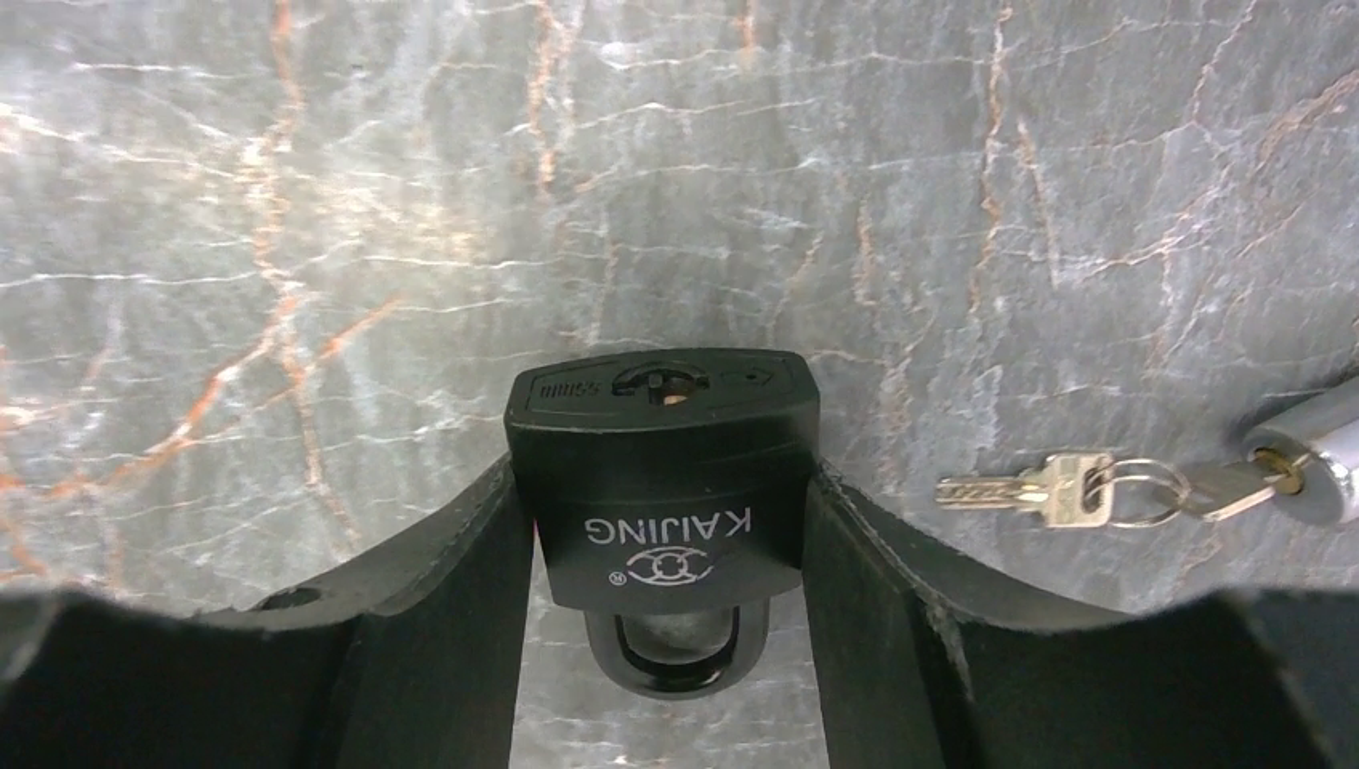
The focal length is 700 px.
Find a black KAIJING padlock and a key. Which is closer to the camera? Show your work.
Black KAIJING padlock: pixel (662, 439), depth ≈ 11.8 cm
Key: pixel (1050, 489), depth ≈ 16.2 cm
Comparison: 11.8 < 16.2
Answer: black KAIJING padlock
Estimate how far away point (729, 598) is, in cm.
13.6
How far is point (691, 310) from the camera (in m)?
0.145
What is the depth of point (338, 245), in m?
0.137
